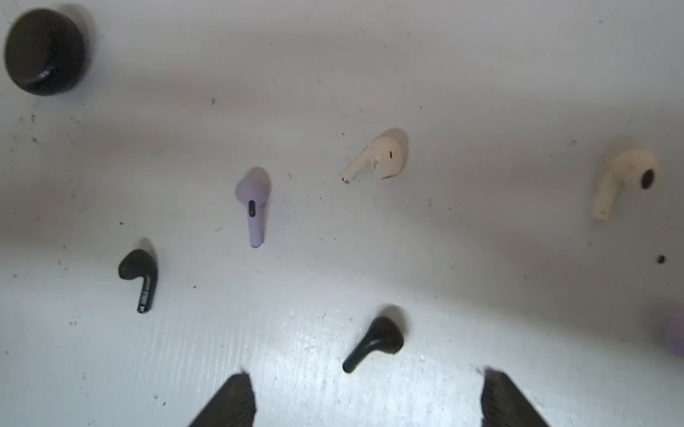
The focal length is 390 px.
Input: i need the depth for the spot at pixel column 436, row 164
Give it in cm.
Output: 17.6
Input: i need the depth for the spot at pixel column 271, row 24
Give it in cm.
Output: 20.4
Input: i need the depth for the spot at pixel column 576, row 383
Give it in cm.
Output: 15.9
